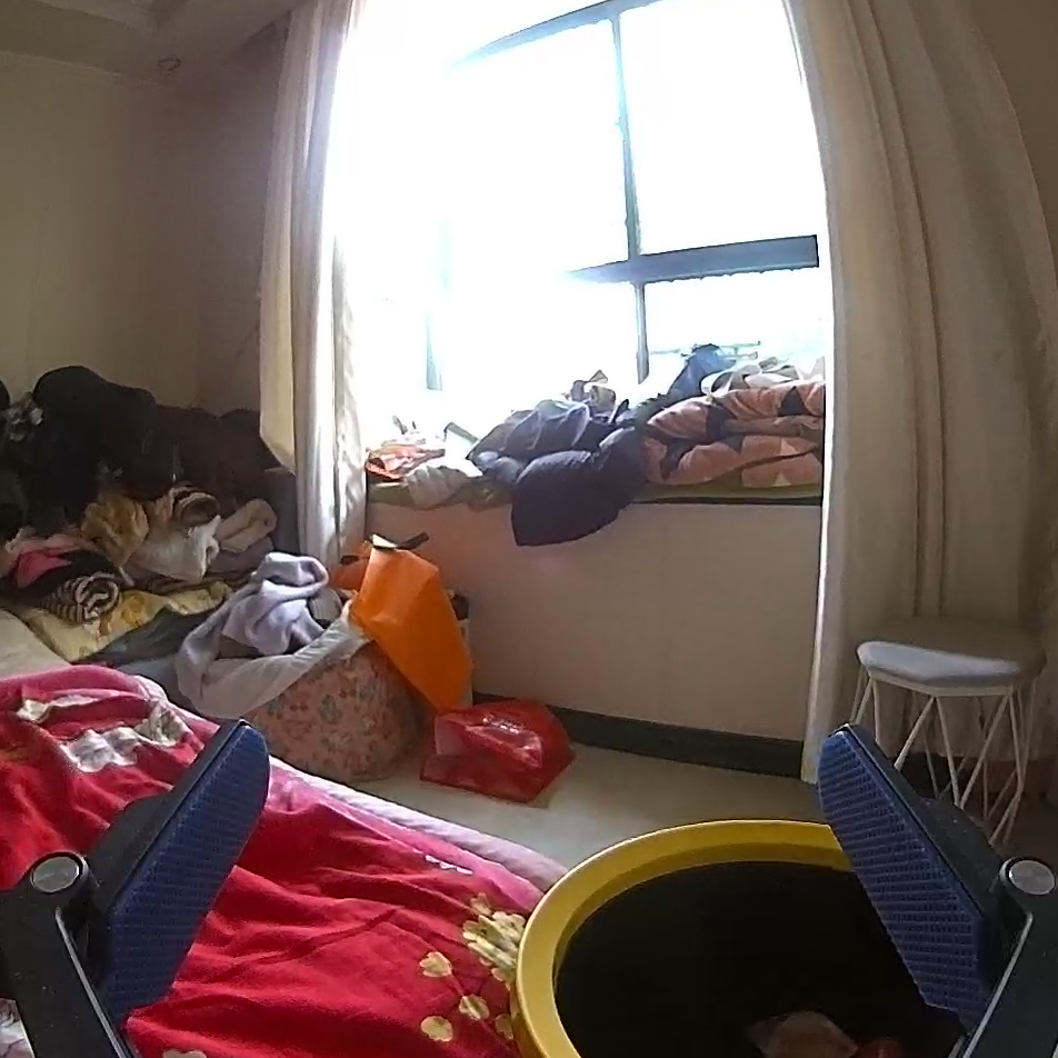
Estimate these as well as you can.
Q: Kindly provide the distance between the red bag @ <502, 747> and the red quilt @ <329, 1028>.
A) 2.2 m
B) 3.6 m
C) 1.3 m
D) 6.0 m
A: C
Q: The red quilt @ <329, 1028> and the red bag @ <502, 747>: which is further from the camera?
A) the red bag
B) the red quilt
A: A
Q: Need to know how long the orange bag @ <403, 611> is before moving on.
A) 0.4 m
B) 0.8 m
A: A
